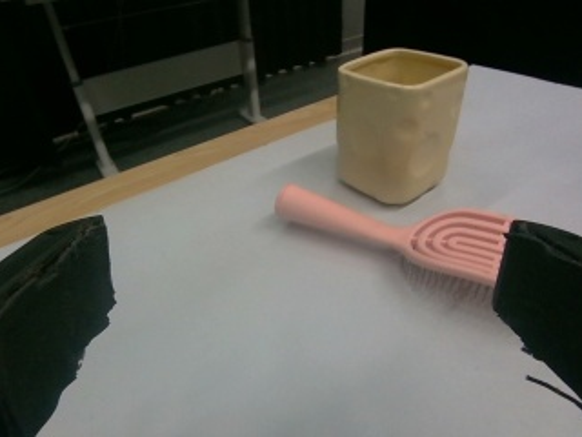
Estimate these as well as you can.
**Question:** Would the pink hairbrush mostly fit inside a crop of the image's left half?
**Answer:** no

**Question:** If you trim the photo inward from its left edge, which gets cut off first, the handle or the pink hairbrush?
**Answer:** the handle

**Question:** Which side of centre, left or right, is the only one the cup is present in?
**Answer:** right

